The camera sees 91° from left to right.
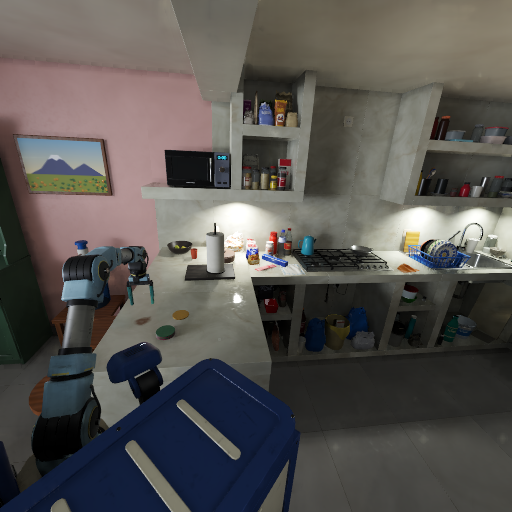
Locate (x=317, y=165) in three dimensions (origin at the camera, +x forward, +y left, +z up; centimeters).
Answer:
(233.7, -57.0, 83.9)

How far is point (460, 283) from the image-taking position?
2770 millimetres

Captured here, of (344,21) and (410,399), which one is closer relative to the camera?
(344,21)

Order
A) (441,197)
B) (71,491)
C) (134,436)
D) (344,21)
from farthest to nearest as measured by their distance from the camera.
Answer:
(441,197)
(344,21)
(134,436)
(71,491)

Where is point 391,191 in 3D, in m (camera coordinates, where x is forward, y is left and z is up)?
(2.354, -1.265, 0.602)

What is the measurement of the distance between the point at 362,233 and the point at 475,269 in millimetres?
1049

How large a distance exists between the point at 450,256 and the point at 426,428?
4.860ft

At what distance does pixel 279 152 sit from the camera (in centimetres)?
225.4

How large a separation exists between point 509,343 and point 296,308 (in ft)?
8.030

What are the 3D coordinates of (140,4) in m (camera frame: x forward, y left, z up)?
(1.075, 0.492, 1.072)

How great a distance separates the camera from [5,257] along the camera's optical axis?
203.8 cm

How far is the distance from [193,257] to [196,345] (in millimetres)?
1097

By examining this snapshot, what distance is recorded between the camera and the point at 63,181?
2.099 metres

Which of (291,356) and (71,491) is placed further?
(291,356)

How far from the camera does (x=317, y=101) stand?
2145mm

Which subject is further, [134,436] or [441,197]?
[441,197]

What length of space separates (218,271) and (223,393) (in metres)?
1.521

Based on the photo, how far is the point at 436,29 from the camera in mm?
1161

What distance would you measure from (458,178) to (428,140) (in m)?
0.865

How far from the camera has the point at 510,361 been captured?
8.274 feet

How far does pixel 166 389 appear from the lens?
1.198 feet

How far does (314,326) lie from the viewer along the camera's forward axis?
2376 millimetres

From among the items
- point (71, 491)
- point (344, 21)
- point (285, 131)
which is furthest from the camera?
point (285, 131)
